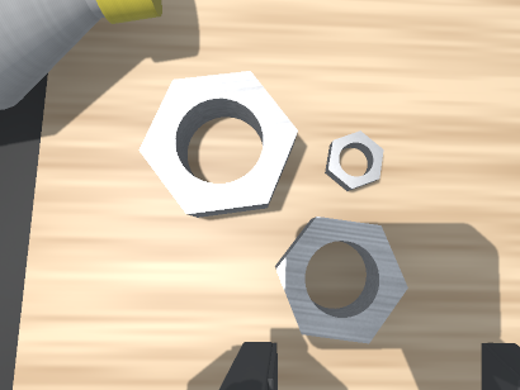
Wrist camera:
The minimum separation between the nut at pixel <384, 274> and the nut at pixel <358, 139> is 1.0 centimetres.
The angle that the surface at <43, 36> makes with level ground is 80°.
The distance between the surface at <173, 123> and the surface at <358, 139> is 5.6 centimetres.
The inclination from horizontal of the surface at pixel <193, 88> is 0°.
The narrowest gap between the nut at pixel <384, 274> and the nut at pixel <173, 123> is 1.3 centimetres.
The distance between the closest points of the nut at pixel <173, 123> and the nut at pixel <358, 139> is 1.1 centimetres.
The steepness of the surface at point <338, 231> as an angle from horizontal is 0°.
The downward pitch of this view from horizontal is 85°.
